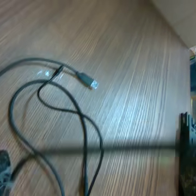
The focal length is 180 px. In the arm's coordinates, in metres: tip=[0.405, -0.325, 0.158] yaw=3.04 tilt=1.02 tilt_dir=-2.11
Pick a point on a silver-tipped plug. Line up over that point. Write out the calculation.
Silver-tipped plug: at (89, 82)
Where the gripper would land: (18, 169)
Error right in the picture ≈ 0.098 m
Error up in the picture ≈ 0.157 m
Picture right, in the arm's axes = (cos(yaw), sin(yaw)) = (cos(3.04), sin(3.04)) = (-0.995, 0.101)
Picture up, in the arm's axes = (-sin(yaw), cos(yaw)) = (-0.101, -0.995)
Move = error right * picture right + error up * picture up = 0.098 * (-0.995, 0.101) + 0.157 * (-0.101, -0.995) = (-0.113, -0.146) m
New position = tip + move = (0.405, -0.325) + (-0.113, -0.146) = (0.292, -0.471) m
Distance to move = sqrt((-0.113)^2 + (-0.146)^2) = 0.185 m
Already lined up (within 0.02 m)? 0.185 >= 0.02, so no
